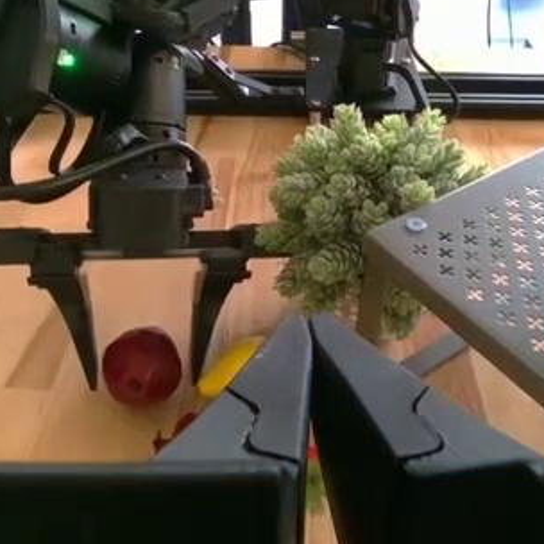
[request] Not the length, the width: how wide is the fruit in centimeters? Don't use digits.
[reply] Five centimetres.
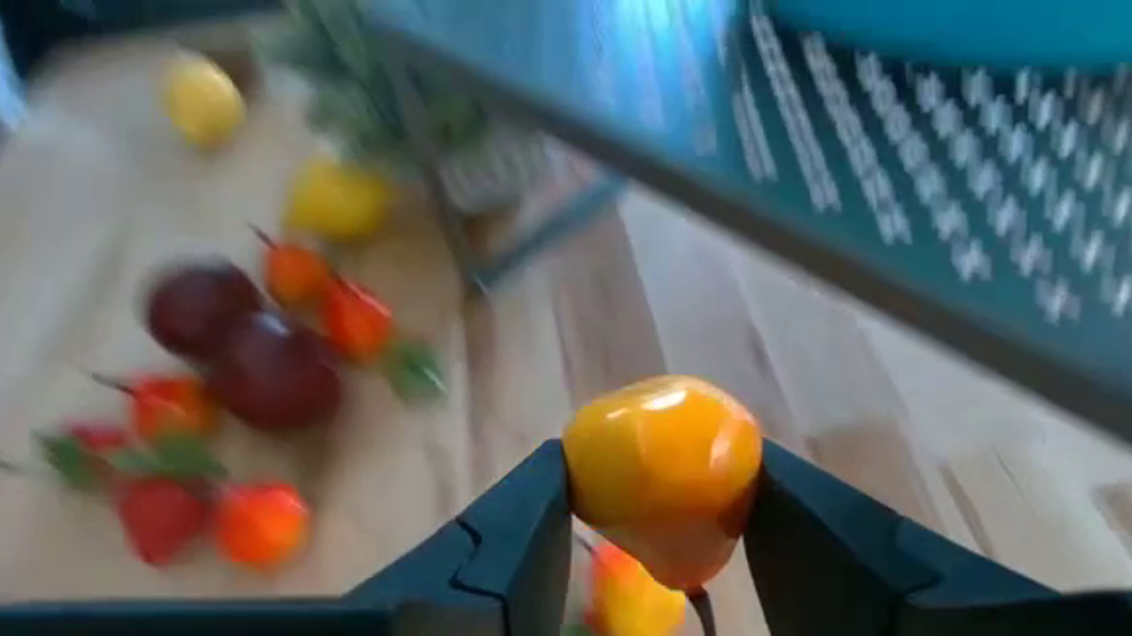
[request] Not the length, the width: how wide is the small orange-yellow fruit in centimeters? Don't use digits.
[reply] Three centimetres.
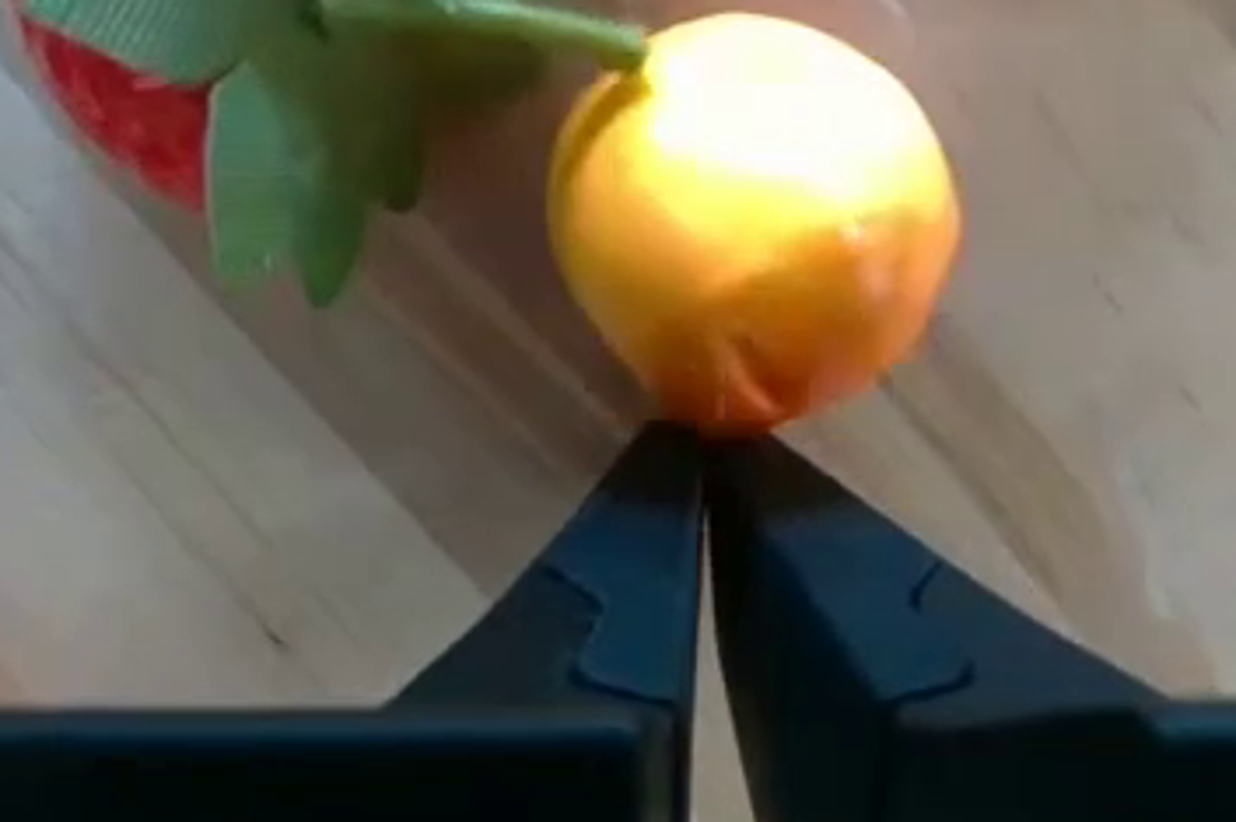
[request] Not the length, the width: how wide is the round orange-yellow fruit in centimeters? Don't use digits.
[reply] Three centimetres.
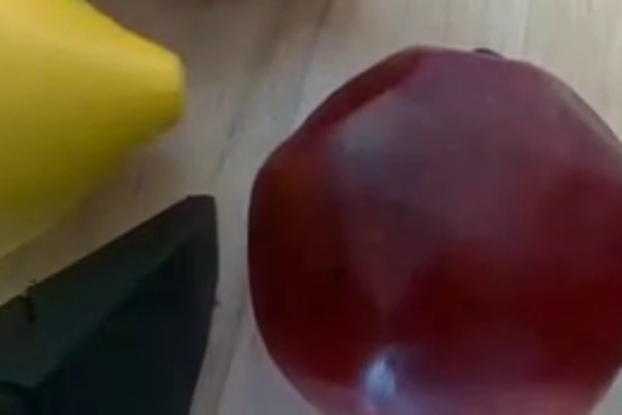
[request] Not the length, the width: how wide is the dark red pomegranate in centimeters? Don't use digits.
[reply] Five centimetres.
